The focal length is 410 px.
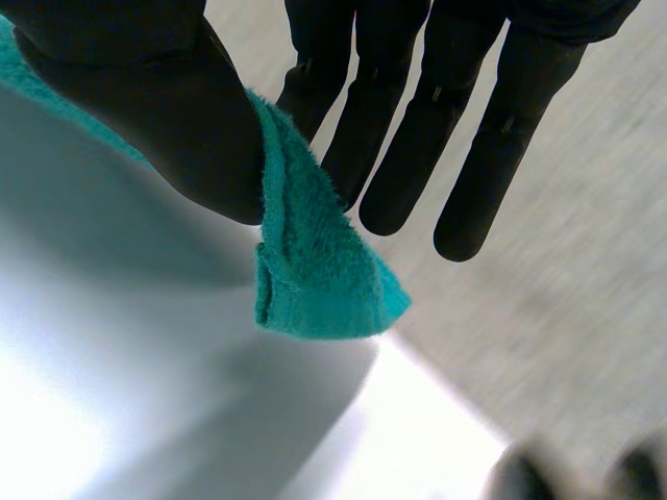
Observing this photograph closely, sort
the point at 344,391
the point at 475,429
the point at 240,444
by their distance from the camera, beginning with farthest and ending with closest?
the point at 475,429 > the point at 344,391 > the point at 240,444

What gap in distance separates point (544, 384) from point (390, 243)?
0.844 ft

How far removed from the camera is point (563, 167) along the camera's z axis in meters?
0.460

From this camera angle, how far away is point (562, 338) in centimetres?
48.1

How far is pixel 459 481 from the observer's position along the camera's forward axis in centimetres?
37.0

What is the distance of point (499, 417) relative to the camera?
20.41 inches

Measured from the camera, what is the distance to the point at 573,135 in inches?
17.79

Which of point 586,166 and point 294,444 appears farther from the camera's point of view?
point 586,166

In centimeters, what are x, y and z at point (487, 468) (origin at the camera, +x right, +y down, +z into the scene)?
(16.3, 23.0, 42.2)

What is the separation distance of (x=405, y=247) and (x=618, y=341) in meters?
0.265

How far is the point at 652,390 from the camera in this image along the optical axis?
0.450 m

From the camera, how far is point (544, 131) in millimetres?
462

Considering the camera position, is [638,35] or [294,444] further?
[638,35]

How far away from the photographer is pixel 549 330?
48.5cm

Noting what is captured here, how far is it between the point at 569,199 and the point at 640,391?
0.228 metres

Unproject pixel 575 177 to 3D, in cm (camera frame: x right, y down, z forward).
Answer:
(27.5, -7.7, 45.6)

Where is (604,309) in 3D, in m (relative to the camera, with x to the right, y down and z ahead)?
(0.311, 0.072, 0.460)

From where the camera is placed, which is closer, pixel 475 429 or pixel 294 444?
pixel 294 444

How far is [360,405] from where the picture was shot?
37.0 cm

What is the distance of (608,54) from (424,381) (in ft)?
1.368

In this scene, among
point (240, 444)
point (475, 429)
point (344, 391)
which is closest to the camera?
point (240, 444)

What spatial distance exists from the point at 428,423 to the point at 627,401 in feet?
0.775

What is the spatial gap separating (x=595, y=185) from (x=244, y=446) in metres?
0.442
